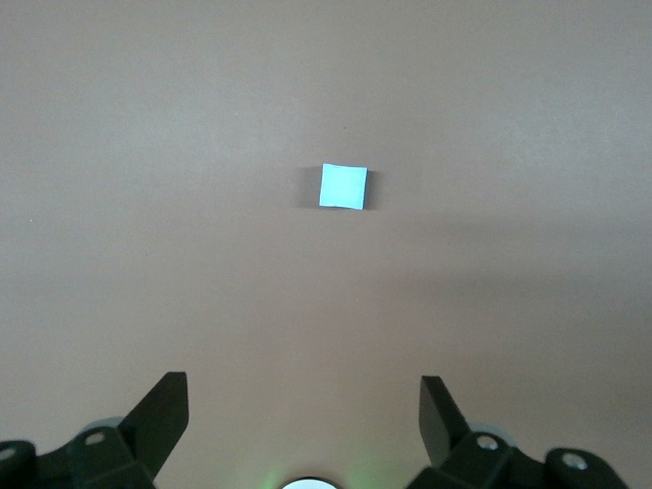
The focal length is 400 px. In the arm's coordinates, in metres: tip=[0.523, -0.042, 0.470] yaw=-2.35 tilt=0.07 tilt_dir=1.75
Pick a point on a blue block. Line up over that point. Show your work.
Blue block: pixel (342, 182)
Spot straight below the gripper: (334, 245)
Error right in the image: about 0.014 m
Error up in the image: about 0.095 m
Image right, in the arm's axes = (cos(yaw), sin(yaw)) = (cos(-2.35), sin(-2.35)) = (-0.703, -0.711)
Image up, in the arm's axes = (-sin(yaw), cos(yaw)) = (0.711, -0.703)
Move = error right * image right + error up * image up = 0.014 * (-0.703, -0.711) + 0.095 * (0.711, -0.703) = (0.058, -0.077) m
New position = tip + move = (0.523, -0.042) + (0.058, -0.077) = (0.581, -0.119) m
Length of the move = sqrt(0.058^2 + (-0.077)^2) = 0.096 m
Lined up before the move (within 0.02 m)? 0.096 >= 0.02, so no
